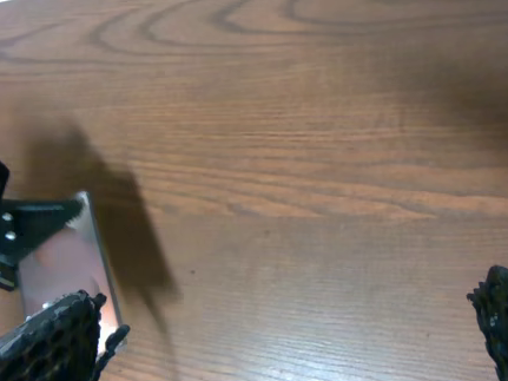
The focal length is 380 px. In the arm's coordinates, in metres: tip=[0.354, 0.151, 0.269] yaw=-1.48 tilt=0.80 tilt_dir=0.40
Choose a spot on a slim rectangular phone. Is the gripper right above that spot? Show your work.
Slim rectangular phone: at (64, 267)
Going straight down, the gripper lands at: (365, 306)
Offset right in the picture ≈ -0.340 m
Offset up in the picture ≈ 0.039 m
Picture right, in the arm's axes = (cos(yaw), sin(yaw)) = (cos(-1.48), sin(-1.48)) = (0.091, -0.996)
Picture up, in the arm's axes = (-sin(yaw), cos(yaw)) = (0.996, 0.091)
Move = offset right × picture right + offset up × picture up = -0.340 × (0.091, -0.996) + 0.039 × (0.996, 0.091) = (0.008, 0.342) m
Target = tip + move = (0.354, 0.151) + (0.008, 0.342) = (0.362, 0.493) m
Length of the move = √(0.008² + 0.342²) = 0.342 m
Lined up (within 0.02 m)? 0.342 ≥ 0.02, so no
